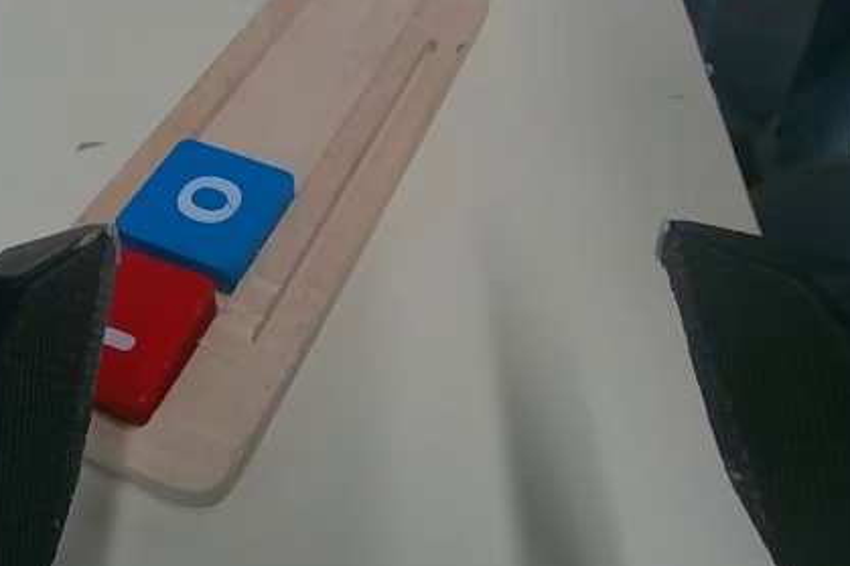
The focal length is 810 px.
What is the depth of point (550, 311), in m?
0.17
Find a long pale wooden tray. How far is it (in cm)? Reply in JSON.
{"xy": [329, 88], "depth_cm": 20.5}
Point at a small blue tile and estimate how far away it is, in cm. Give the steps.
Position in the image: (211, 203)
Opposite edges: (148, 179), (267, 237)
Size in the image = √((267 − 148)² + (237 − 179)²) = 132 px
Actual size ≈ 2.8 cm
Depth = focal length × actual size / size in the image = 810 × 2.8 / 132 = 17.2 cm
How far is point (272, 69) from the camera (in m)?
0.21
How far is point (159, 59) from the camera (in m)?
0.22
